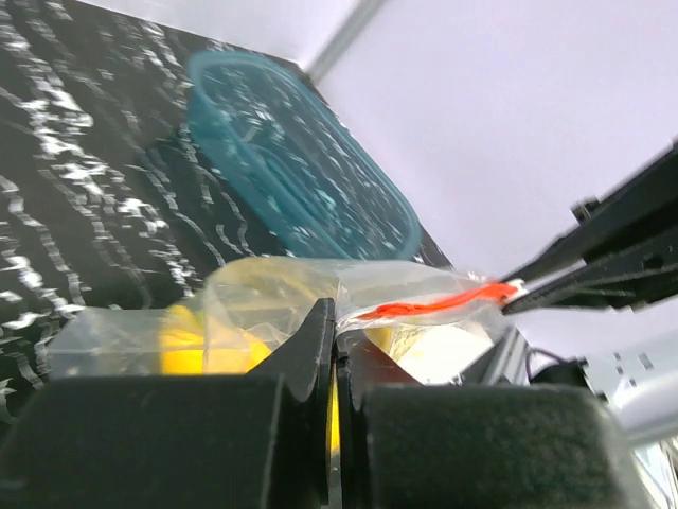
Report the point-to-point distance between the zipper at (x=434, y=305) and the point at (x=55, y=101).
429 millimetres
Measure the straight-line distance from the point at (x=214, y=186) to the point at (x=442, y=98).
557 millimetres
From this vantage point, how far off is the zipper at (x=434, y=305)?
203 millimetres
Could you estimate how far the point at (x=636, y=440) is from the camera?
771 millimetres
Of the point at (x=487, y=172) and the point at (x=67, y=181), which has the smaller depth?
the point at (x=67, y=181)
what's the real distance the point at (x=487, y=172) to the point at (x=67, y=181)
724 millimetres
